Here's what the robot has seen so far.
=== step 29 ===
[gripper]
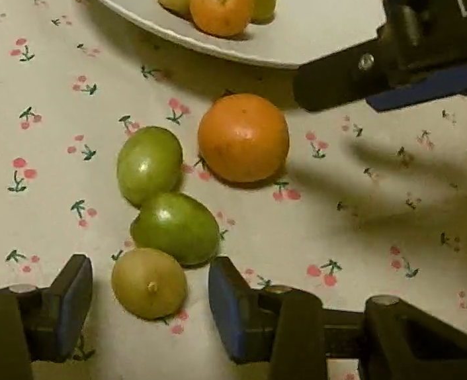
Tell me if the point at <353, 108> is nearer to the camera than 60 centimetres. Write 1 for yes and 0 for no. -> 1
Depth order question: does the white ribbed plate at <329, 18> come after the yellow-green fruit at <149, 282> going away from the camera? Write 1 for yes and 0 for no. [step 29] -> 1
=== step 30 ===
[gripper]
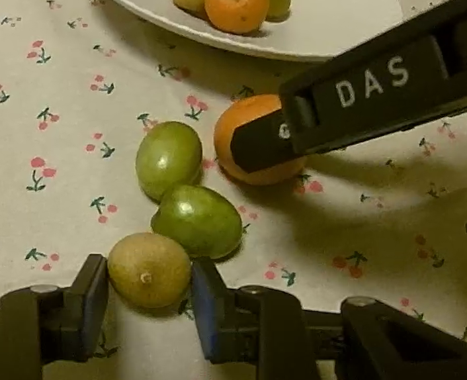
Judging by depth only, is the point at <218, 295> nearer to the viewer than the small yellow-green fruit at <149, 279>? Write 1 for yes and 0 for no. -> 1
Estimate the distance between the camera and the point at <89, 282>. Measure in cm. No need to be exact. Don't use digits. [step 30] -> Twelve centimetres
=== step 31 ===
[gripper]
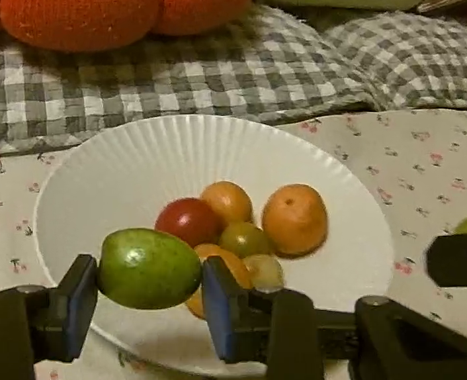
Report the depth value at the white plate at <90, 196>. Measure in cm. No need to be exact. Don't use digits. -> Twenty-nine centimetres
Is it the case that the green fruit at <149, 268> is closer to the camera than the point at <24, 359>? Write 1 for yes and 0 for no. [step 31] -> 0
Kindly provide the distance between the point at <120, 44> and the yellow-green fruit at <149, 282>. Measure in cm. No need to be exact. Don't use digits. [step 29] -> Sixteen centimetres
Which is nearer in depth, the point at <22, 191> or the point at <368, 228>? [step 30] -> The point at <22, 191>
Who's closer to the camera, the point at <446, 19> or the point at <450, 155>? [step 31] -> The point at <450, 155>
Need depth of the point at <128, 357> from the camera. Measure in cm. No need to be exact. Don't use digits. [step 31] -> Twenty-four centimetres
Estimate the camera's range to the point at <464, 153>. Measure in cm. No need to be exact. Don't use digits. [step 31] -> Forty-four centimetres
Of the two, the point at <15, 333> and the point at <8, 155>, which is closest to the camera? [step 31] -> The point at <15, 333>
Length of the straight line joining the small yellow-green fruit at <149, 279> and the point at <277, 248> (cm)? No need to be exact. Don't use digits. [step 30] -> Seven centimetres
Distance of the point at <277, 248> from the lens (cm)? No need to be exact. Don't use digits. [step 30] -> Twenty centimetres
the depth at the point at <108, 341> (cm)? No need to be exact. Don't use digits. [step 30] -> Sixteen centimetres
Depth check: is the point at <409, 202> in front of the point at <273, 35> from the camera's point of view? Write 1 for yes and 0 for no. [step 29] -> 1
